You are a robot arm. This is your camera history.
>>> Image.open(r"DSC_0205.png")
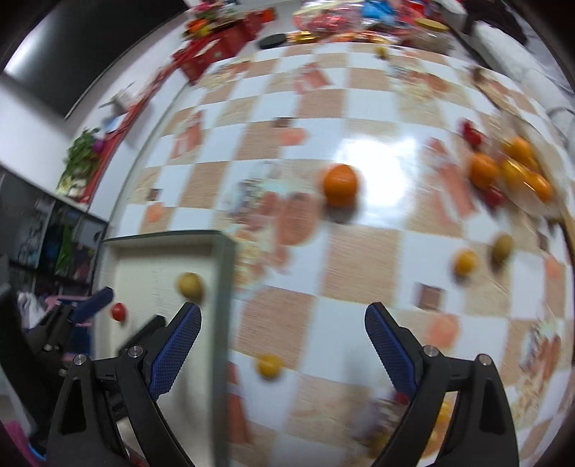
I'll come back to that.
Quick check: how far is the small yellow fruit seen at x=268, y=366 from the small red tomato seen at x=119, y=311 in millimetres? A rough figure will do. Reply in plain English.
Close to 207 mm.
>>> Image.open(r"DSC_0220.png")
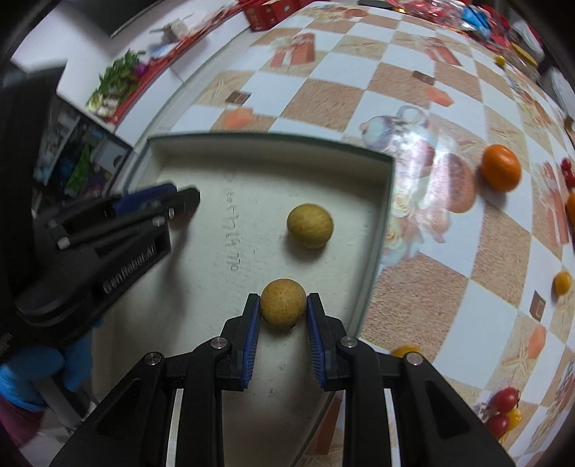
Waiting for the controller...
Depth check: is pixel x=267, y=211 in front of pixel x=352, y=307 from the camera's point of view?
no
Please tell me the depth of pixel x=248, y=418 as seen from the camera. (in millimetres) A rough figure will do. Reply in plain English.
124 mm from the camera.
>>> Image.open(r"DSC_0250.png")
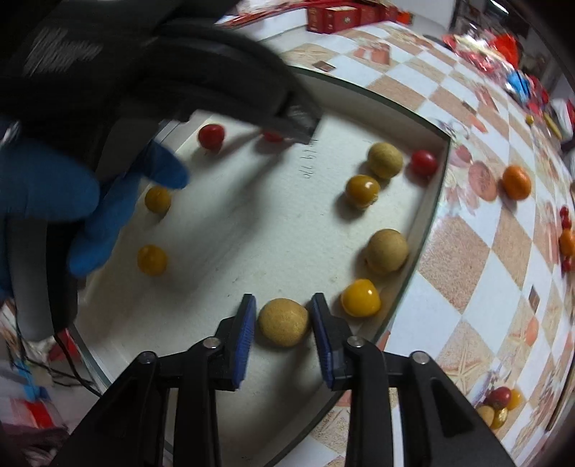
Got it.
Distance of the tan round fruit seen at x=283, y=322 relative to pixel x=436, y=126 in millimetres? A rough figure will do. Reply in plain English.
Just about 178 mm.
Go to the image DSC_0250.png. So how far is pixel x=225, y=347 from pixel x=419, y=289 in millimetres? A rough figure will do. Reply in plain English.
Approximately 126 mm.
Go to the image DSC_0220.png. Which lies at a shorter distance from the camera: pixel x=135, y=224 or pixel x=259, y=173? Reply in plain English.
Pixel x=135, y=224 sits closer.
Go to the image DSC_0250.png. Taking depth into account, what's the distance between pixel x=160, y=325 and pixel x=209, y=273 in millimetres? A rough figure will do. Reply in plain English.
~55 mm
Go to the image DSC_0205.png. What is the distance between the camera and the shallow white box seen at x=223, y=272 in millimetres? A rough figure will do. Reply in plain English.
Depth: 180 mm.
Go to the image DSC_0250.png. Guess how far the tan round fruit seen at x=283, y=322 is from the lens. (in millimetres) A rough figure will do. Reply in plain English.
It's roughly 105 mm from the lens.
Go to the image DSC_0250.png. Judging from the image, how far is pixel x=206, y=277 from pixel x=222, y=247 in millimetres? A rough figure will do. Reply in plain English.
It's about 23 mm.
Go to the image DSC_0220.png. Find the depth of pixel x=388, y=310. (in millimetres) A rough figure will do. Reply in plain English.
I'd say 123 mm.
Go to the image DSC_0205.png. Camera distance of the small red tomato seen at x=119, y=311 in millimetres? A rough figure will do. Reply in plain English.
That's 216 mm.
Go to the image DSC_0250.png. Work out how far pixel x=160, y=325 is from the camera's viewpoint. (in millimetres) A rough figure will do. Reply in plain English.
Roughly 132 mm.
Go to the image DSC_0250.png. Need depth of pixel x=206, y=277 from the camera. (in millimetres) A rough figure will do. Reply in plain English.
Depth: 138 mm.
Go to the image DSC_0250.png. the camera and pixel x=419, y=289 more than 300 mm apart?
no
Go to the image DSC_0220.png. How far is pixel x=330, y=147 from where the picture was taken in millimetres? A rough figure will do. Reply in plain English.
It's 121 mm away.
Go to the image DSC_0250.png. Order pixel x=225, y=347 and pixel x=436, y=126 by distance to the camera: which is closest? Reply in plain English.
It looks like pixel x=225, y=347 is nearer.
